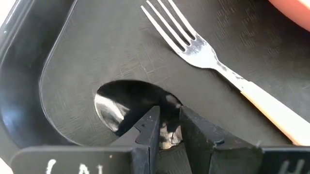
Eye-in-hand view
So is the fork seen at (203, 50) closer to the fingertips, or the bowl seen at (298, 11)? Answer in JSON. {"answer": "fork"}
